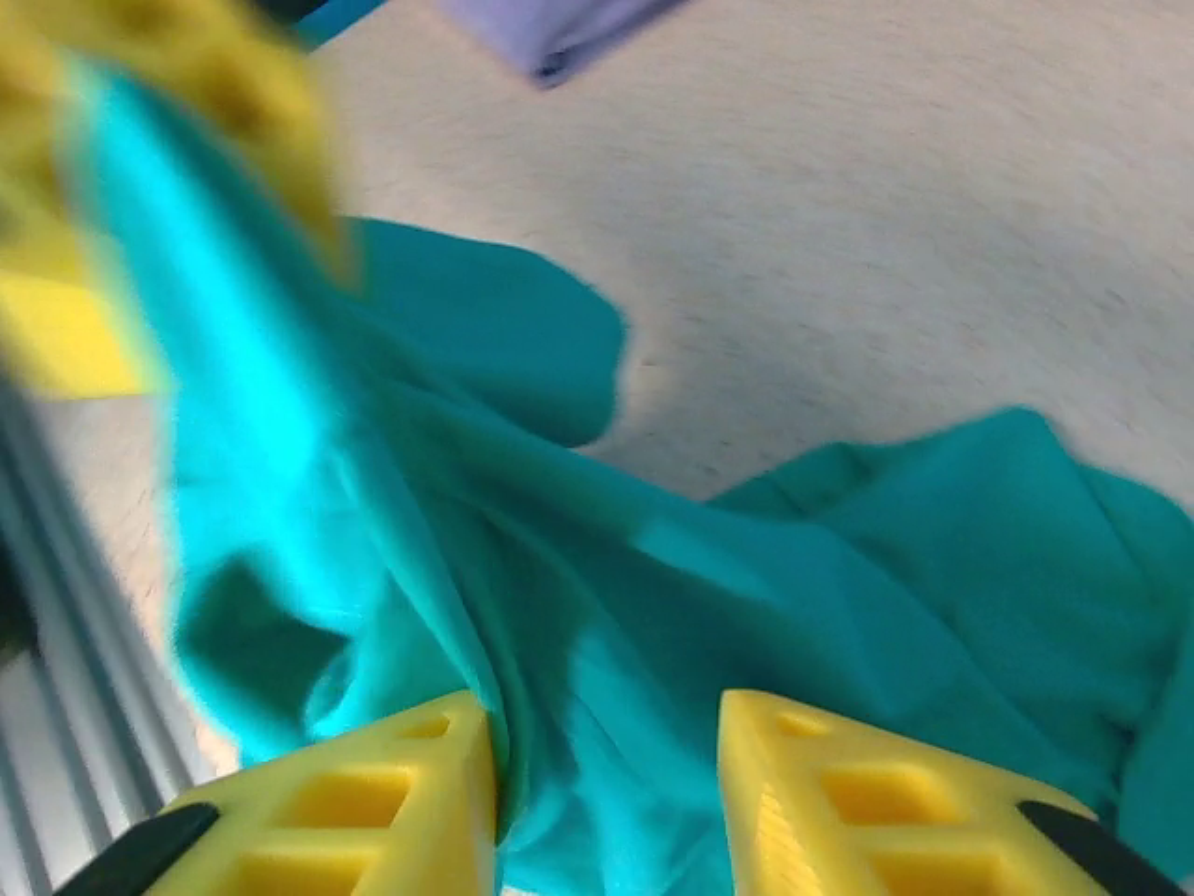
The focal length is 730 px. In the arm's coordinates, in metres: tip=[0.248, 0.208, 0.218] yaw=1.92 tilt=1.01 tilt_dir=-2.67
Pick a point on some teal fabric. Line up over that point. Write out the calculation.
Teal fabric: pixel (396, 540)
Going straight down, the gripper lands at: (722, 833)
Offset right in the picture ≈ -0.019 m
Offset up in the picture ≈ 0.017 m
Picture right, in the arm's axes = (cos(yaw), sin(yaw)) = (cos(1.92), sin(1.92)) = (-0.342, 0.940)
Picture up, in the arm's axes = (-sin(yaw), cos(yaw)) = (-0.940, -0.342)
Move = offset right × picture right + offset up × picture up = -0.019 × (-0.342, 0.940) + 0.017 × (-0.940, -0.342) = (-0.009, -0.024) m
New position = tip + move = (0.248, 0.208) + (-0.009, -0.024) = (0.239, 0.184) m
Length of the move = √((-0.009)² + (-0.024)²) = 0.026 m
Lined up before the move (within 0.02 m)? 0.026 ≥ 0.02, so no
